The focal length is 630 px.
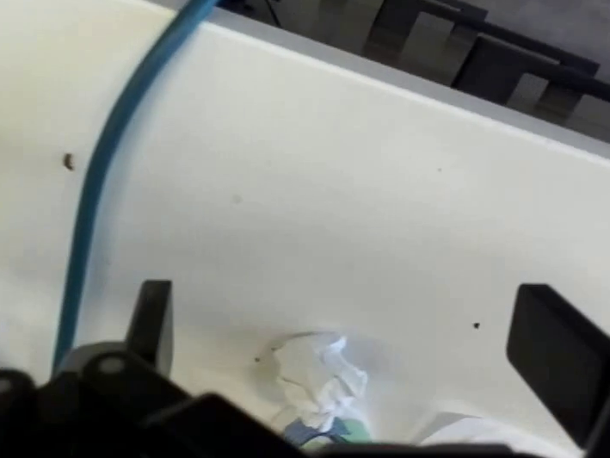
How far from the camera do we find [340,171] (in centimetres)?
28.5

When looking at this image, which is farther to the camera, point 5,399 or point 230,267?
point 230,267

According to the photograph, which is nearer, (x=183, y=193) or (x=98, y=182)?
(x=98, y=182)

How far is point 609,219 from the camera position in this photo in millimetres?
314

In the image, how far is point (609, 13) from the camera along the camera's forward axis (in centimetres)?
112.1

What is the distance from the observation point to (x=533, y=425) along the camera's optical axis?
37.4 centimetres

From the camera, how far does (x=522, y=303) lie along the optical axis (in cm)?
16.4

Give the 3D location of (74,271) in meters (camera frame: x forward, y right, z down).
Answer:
(0.268, -0.102, 0.019)

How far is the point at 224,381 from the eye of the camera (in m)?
0.333

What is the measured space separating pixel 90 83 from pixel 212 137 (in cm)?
5.5

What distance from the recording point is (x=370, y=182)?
0.289 meters

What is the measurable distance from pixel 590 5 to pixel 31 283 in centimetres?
108.4

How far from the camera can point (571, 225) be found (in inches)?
12.34

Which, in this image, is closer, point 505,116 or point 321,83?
point 321,83

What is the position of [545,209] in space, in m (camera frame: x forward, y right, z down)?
(0.308, 0.109, -0.009)

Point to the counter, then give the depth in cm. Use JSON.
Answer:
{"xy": [405, 150], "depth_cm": 28.5}

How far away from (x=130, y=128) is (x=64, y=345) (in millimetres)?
106

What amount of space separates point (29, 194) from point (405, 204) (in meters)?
0.170
